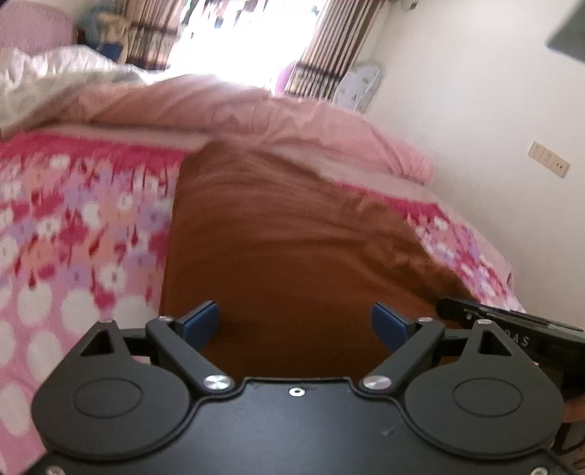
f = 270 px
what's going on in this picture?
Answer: a black two-fingered gripper is held over a piece of brown fabric lying on a bed with pink patterned bedding, with a window and curtains behind it.
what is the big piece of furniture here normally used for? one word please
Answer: sleeping
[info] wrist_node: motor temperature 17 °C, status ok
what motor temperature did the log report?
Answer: the log reported a motor temperature of 17 °c.
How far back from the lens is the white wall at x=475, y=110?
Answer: 133.4 centimeters
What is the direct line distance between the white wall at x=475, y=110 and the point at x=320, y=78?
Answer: 145.7 centimeters
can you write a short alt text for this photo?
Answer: a black gripper reaches toward brown cloth on a pink patterned bed.
